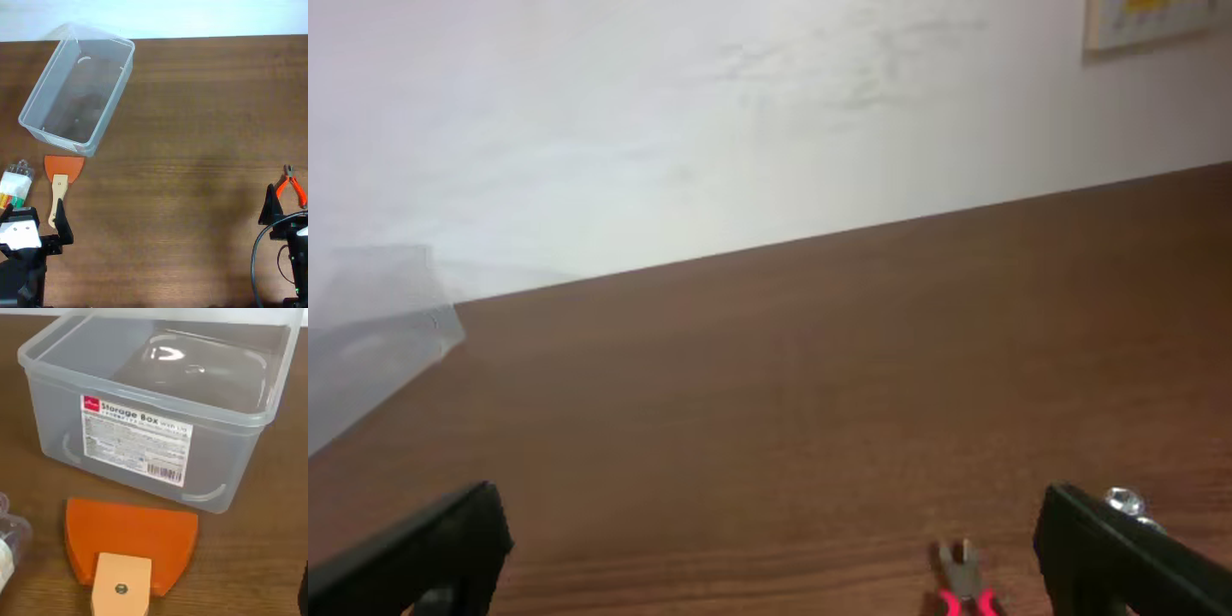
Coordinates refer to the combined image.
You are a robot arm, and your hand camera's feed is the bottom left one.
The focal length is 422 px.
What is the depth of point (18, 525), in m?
0.26
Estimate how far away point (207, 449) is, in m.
0.27
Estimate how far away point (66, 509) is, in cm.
30.6
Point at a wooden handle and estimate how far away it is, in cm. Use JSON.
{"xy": [130, 556], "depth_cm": 27.3}
